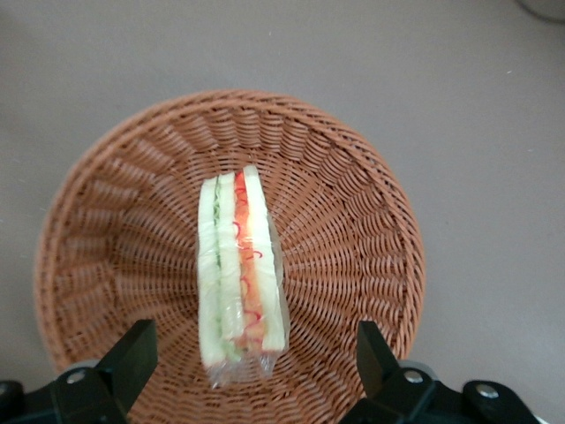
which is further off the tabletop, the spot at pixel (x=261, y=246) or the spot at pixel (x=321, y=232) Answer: The spot at pixel (x=261, y=246)
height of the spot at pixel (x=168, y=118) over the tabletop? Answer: 5.4 cm
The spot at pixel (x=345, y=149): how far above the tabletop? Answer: 5.9 cm
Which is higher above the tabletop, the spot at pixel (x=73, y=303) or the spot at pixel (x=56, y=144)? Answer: The spot at pixel (x=73, y=303)
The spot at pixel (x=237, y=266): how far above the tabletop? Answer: 10.6 cm
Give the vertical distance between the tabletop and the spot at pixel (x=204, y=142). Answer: 2.4 cm
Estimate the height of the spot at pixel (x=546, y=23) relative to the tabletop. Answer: 0.0 cm
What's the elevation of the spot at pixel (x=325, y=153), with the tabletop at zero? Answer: 3.8 cm
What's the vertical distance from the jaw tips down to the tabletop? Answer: 15.3 cm
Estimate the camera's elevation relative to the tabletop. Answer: 31.4 cm
